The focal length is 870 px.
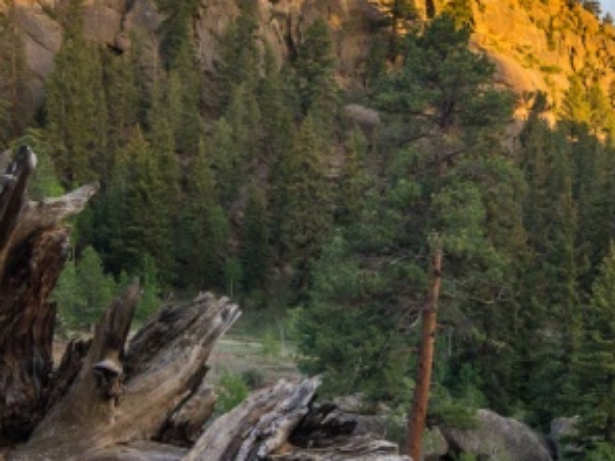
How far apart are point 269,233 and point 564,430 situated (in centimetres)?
3323

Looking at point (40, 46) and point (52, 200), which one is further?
point (40, 46)

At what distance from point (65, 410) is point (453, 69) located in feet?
44.2

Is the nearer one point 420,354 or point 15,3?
point 420,354

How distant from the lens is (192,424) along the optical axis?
8.64 meters

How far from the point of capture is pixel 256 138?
7151 centimetres

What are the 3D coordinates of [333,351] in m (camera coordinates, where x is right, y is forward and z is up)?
(0.68, 21.33, -2.91)

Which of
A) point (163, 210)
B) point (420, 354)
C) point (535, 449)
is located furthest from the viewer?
point (163, 210)

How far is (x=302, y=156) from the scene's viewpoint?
2347 inches

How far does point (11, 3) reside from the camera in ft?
262

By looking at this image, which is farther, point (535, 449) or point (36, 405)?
point (535, 449)

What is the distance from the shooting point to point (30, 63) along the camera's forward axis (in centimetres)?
7891

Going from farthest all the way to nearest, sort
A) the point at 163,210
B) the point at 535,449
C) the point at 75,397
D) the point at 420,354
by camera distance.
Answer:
the point at 163,210
the point at 535,449
the point at 420,354
the point at 75,397

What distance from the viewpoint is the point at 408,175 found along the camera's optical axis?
19.8 m

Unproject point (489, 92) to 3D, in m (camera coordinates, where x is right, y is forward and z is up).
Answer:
(4.18, 19.62, 3.17)

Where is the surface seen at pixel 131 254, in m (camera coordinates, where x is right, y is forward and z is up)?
(-10.90, 57.84, -1.45)

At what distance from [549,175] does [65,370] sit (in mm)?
54896

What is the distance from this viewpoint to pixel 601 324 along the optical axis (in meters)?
26.2

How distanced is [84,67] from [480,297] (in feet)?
187

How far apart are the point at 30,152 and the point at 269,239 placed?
5228cm

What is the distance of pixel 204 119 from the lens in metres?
79.2

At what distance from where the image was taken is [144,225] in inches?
2255

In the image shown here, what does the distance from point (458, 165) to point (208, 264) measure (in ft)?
135
